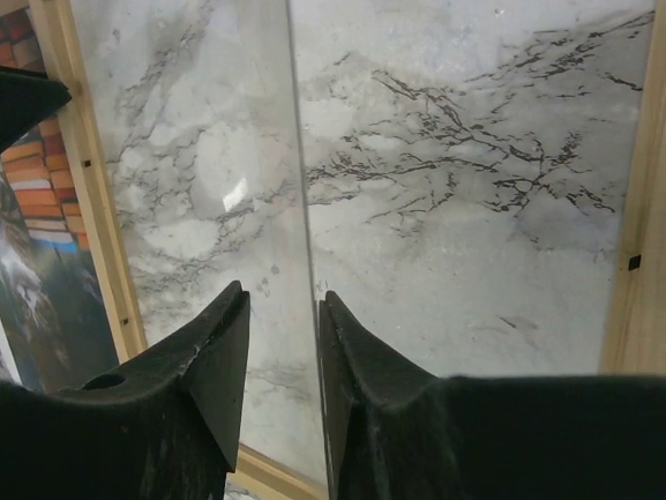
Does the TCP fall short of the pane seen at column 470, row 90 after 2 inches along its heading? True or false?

true

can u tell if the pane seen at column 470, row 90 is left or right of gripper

right

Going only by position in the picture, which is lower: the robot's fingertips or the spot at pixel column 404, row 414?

the spot at pixel column 404, row 414

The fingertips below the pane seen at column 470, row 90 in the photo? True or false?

true

